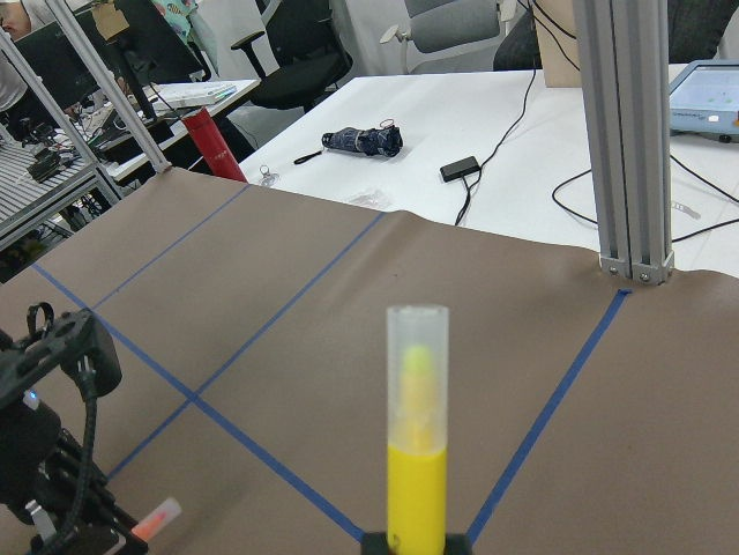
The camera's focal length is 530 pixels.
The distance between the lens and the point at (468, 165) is 106.0 centimetres.
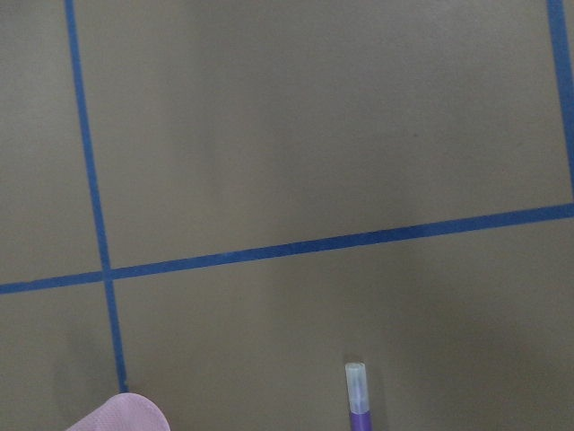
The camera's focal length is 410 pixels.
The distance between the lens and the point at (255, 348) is 35.5 centimetres.
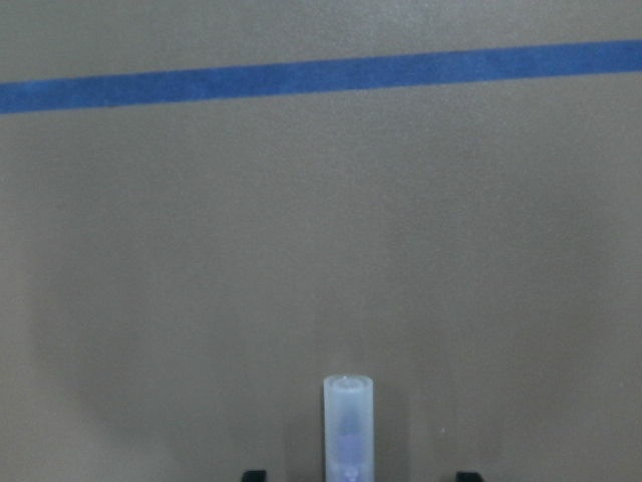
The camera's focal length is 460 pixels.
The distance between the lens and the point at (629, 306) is 15.2 centimetres.
